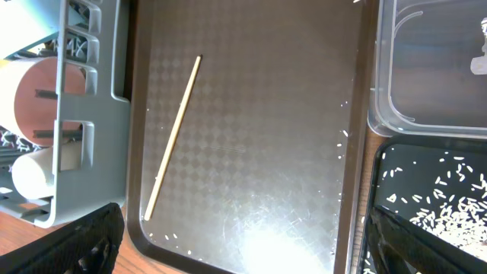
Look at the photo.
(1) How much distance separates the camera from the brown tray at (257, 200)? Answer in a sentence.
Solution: In this image, the depth of the brown tray is roughly 0.291 m.
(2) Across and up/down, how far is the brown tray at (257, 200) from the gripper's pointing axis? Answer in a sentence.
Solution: The alignment correction needed for the brown tray at (257, 200) in the gripper's frame is 0.018 m to the right and 0.119 m down.
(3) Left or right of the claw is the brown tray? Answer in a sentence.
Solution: Relative to my fingers, the brown tray is on my right.
